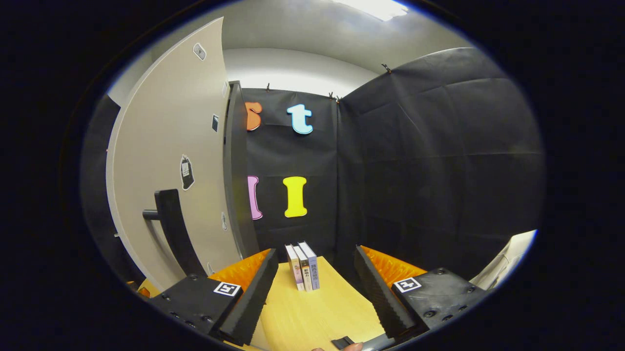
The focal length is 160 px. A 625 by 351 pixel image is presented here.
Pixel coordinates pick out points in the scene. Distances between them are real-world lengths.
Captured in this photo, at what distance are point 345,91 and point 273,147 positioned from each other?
0.885 meters

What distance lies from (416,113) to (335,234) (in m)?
0.909

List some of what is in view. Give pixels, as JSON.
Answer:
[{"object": "pale garment", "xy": [505, 258]}]

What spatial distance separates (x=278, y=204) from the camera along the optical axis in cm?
82.4

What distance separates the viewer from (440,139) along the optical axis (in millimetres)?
382

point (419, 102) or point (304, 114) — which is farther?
point (304, 114)

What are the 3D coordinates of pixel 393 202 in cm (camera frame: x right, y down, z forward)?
(34.0, 11.0, 58.9)

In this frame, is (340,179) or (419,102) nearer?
(419,102)

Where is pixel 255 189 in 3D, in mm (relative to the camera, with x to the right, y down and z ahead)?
(-301, 62, 777)

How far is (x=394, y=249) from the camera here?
538mm

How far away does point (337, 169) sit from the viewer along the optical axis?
39.32 inches

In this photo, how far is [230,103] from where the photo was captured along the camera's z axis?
287 mm

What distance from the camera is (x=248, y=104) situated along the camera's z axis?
763 millimetres

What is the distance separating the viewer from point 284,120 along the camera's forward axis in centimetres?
86.3

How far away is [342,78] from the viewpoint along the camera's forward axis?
1.142 m

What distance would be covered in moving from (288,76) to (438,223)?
4.396 feet

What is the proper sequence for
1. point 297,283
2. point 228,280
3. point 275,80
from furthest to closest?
1. point 275,80
2. point 297,283
3. point 228,280

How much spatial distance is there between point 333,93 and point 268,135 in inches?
28.17
